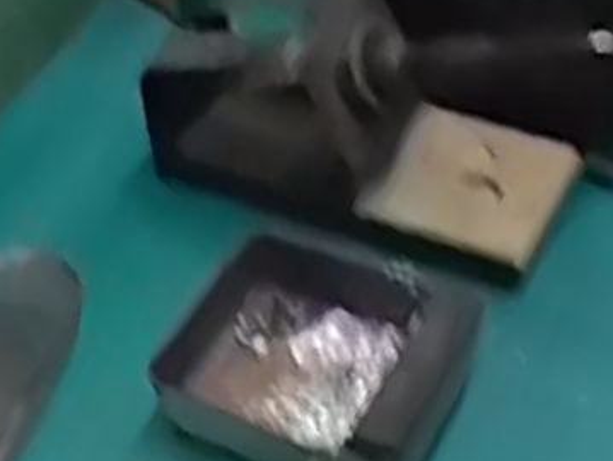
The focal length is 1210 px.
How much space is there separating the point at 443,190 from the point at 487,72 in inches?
1.97

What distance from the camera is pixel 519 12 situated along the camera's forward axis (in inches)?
18.69

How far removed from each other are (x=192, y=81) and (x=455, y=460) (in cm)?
18.0

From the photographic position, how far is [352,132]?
454 mm

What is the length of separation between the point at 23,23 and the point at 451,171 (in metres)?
0.243

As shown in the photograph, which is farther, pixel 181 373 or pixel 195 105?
pixel 195 105

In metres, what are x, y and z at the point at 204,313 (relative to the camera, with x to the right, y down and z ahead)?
(-0.036, 0.029, 0.426)

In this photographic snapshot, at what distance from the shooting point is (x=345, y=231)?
474 mm

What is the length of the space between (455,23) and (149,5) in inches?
5.83

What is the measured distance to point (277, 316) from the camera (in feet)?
1.458

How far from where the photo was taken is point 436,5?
1.689ft

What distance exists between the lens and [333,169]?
1.523 feet

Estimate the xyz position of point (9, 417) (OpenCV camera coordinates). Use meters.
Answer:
(-0.082, 0.052, 0.335)

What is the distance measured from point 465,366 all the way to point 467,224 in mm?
71

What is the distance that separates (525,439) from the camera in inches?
16.01

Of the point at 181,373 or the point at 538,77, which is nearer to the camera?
the point at 181,373

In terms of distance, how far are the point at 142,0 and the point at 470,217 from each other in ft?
0.652

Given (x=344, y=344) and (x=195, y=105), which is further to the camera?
(x=195, y=105)

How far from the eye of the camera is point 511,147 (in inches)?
19.30

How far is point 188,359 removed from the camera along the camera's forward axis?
42.0 cm

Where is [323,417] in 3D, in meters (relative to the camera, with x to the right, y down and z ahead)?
(0.006, 0.063, 0.407)
